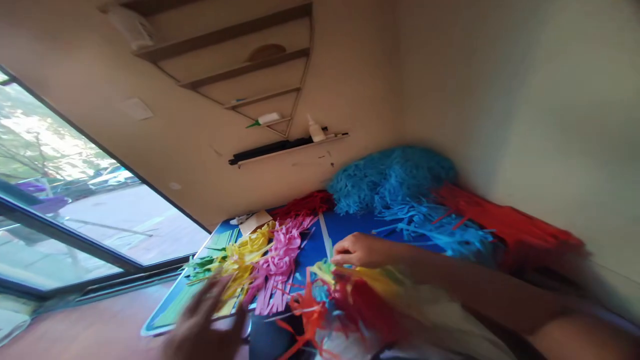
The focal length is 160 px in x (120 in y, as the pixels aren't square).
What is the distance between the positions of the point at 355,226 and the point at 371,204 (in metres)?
0.155

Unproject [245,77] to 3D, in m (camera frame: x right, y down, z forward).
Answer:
(-0.303, -0.525, 0.610)

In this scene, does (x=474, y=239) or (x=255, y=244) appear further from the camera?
(x=255, y=244)

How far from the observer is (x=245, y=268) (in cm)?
53.8

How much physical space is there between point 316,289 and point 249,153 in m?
0.700

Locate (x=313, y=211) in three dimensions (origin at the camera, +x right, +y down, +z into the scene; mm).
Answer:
(-54, 210, 799)

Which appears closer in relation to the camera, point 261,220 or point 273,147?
point 273,147

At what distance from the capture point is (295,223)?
2.472ft

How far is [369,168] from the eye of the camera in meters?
0.730

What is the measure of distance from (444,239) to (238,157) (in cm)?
86.7

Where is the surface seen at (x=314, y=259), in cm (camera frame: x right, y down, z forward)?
(-3.4, 36.1, 53.8)

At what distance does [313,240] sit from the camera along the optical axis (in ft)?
2.053

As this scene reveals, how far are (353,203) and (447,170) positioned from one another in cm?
42.9

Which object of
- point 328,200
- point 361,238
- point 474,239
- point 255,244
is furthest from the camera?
point 328,200

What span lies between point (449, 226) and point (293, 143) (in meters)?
0.703

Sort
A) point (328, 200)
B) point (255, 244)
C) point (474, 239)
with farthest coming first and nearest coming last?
point (328, 200) > point (255, 244) > point (474, 239)

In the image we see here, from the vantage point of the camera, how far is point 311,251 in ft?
1.888

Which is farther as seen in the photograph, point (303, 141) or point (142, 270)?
point (142, 270)

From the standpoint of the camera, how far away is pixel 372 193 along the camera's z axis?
71.4cm

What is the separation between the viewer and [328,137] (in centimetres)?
73.6

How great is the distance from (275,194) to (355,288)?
0.867 meters

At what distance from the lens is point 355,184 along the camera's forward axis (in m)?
0.728

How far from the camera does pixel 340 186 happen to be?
0.775m
